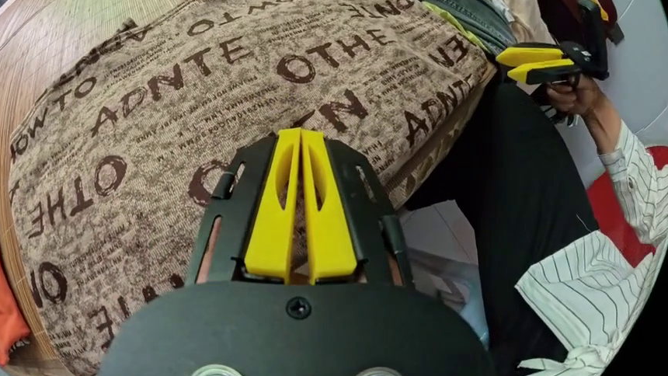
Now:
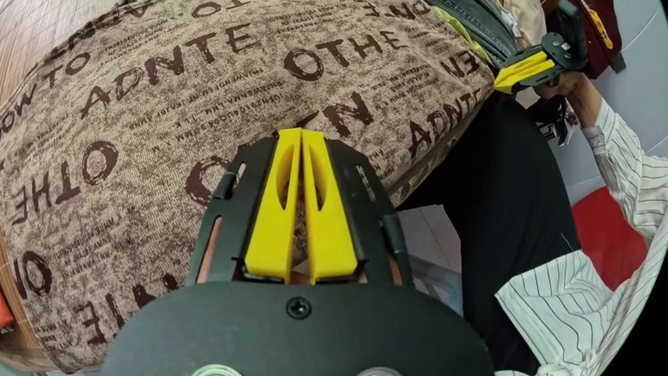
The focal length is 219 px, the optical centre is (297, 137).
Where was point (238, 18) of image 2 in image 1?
[230, 32]
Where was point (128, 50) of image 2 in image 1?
[132, 71]
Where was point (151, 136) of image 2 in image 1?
[156, 147]
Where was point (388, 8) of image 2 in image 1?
[374, 7]
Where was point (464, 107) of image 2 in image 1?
[458, 93]
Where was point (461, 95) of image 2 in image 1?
[453, 83]
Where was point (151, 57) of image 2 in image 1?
[153, 76]
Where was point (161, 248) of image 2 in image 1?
[168, 249]
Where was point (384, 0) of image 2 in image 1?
[368, 0]
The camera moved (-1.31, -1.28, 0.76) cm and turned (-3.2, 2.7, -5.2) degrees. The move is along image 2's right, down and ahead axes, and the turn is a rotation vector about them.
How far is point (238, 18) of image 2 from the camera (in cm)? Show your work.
Same point in image 1: (230, 32)
Lens distortion: too large to triangulate
Estimated depth: about 24.2 cm
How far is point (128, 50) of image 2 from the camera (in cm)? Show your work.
Same point in image 1: (132, 71)
Lens distortion: too large to triangulate
Estimated depth: about 20.5 cm
